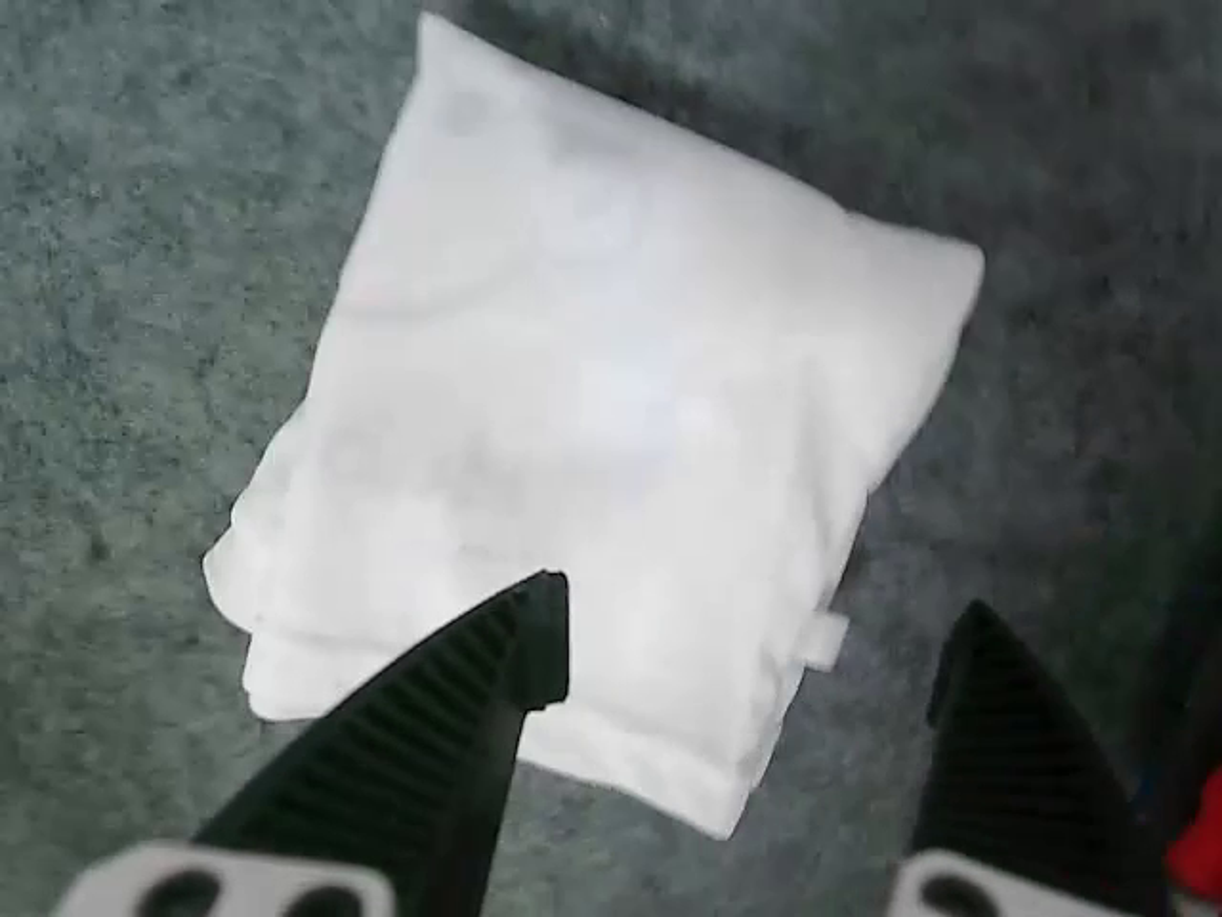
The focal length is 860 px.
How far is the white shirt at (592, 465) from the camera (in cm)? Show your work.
Real span ≈ 15.6 cm
Edges: (315, 353), (845, 567)
Apparent span = √((845 - 315)² + (567 - 353)²) = 572 px
Depth = focal length · real span / apparent span = 860 · 15.6 / 572 = 23.5 cm
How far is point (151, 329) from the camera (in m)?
0.234
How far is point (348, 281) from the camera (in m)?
0.227
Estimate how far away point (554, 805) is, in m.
0.262
